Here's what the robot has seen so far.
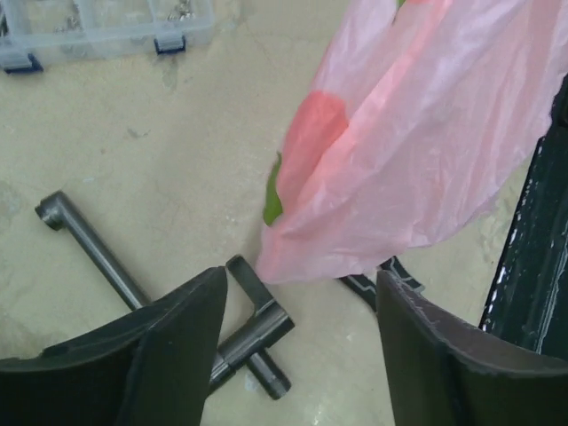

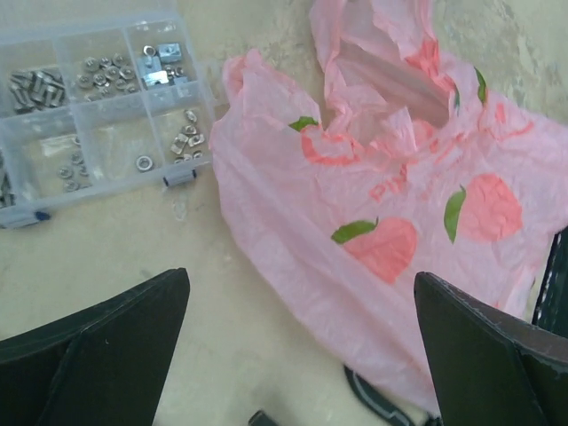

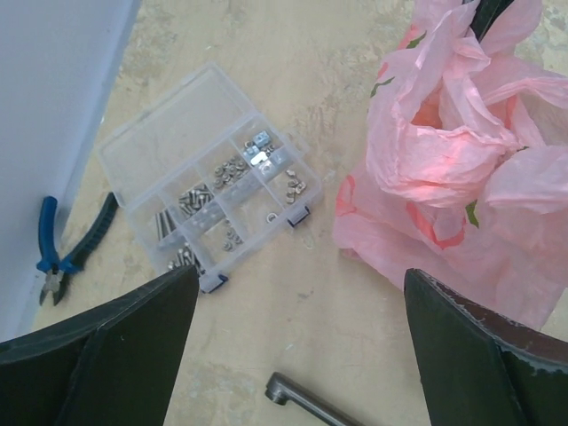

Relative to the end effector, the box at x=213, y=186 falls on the left.
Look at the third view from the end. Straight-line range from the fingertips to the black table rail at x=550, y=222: 373 millimetres.
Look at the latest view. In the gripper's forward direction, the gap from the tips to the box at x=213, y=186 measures 259 millimetres.
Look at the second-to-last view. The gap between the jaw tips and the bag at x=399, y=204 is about 187 millimetres.
